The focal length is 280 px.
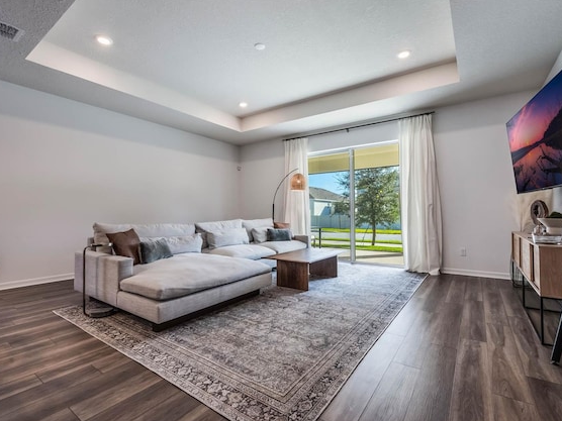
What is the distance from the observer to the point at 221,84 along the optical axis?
4.14m

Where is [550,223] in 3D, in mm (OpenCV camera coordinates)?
(2345, 114, 2456)

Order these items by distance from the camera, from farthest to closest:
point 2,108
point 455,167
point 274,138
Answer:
point 274,138 > point 455,167 > point 2,108

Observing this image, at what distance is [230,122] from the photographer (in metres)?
5.50

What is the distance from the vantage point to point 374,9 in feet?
8.62

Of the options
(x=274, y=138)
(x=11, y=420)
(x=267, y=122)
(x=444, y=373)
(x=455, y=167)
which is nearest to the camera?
(x=11, y=420)

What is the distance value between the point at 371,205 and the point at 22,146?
5499mm

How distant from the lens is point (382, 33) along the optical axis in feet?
9.81

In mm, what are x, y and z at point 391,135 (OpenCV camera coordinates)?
(1965, -1334, 4966)

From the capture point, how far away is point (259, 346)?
6.73 feet

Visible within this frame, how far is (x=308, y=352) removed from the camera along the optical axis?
6.45 feet

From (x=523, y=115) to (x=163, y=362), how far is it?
155 inches

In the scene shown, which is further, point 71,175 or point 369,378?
point 71,175

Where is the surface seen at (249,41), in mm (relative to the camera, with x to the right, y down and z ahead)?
(-361, -1891, 3090)

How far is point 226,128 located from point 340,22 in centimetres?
315

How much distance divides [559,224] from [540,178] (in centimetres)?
55

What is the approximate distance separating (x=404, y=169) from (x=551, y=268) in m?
2.84

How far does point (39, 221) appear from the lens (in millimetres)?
3770

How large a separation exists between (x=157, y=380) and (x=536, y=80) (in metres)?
5.15

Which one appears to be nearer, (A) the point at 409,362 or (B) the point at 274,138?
(A) the point at 409,362

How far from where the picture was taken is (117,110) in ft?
14.6

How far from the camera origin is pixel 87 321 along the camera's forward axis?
2.49 metres

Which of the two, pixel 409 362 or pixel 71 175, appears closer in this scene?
pixel 409 362
